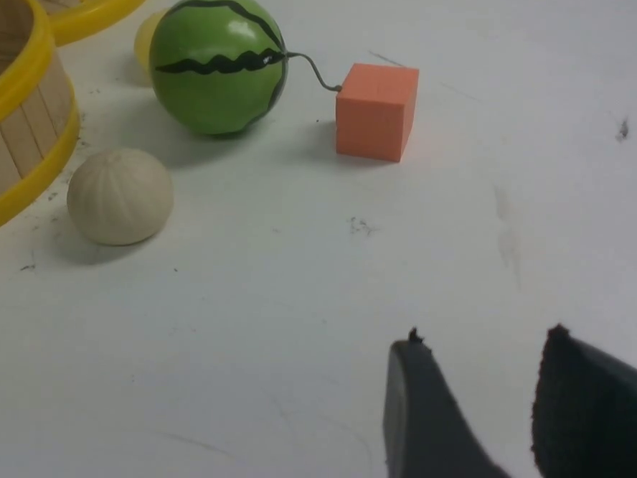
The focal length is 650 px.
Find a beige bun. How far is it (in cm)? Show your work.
Location: (120, 197)
Endpoints: (67, 197), (173, 197)
Span in pixels = 173 - 67 = 106 px
Physical span ≈ 5.1 cm
Depth = focal length * physical span / span in pixels = 650 * 5.1 / 106 = 31.3 cm
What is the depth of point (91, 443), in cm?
24.8
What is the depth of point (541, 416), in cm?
10.8
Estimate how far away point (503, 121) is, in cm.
34.4
